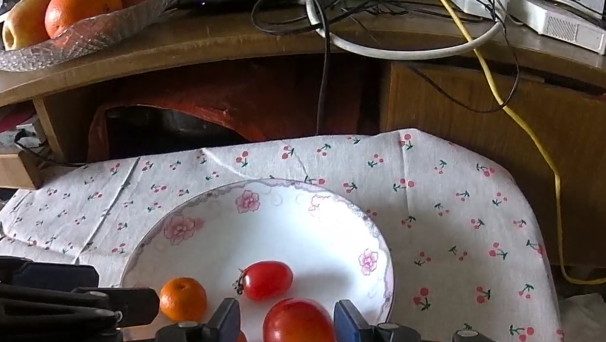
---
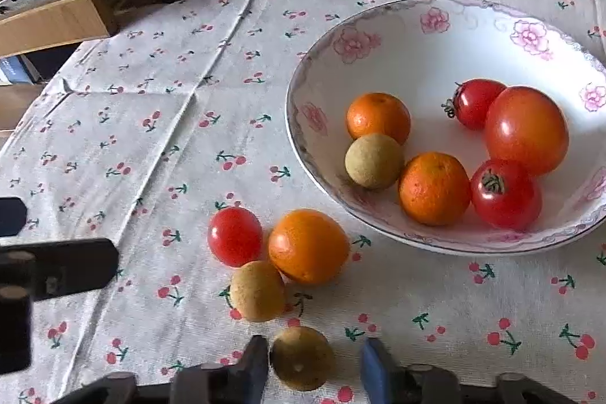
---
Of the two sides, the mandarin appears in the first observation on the left.
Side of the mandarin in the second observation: right.
